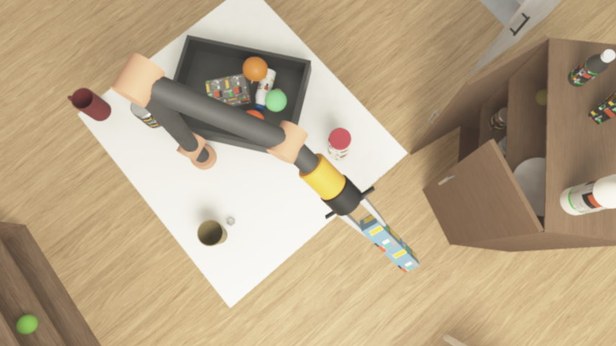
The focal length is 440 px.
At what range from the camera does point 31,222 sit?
2107mm

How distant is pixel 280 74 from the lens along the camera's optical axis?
1424mm

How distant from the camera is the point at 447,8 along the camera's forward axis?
226.9 cm

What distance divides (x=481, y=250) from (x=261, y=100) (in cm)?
128.2

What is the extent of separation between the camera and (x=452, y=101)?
1.428 m

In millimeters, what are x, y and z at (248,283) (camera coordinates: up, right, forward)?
(-326, -177, 1297)

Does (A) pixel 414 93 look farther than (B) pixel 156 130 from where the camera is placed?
Yes

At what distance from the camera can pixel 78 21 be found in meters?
2.316

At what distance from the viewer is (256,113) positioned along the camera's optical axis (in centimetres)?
133.1

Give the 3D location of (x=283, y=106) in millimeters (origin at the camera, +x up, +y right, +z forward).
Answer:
(202, -76, 1338)

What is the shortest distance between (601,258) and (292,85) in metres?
1.644

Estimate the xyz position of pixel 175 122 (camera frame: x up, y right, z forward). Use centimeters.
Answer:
(10.6, -27.6, 92.0)

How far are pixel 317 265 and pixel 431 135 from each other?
77.3 centimetres

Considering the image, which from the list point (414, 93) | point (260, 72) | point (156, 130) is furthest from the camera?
point (414, 93)

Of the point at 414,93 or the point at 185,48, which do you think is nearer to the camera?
the point at 185,48

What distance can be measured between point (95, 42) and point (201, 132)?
1368mm

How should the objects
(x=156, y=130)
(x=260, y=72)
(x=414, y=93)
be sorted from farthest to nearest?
(x=414, y=93) > (x=156, y=130) > (x=260, y=72)

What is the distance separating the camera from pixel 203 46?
1.406 m

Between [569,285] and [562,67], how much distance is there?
115.4cm

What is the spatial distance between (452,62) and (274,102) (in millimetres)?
1261

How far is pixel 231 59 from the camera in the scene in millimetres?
1440

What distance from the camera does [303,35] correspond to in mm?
2262
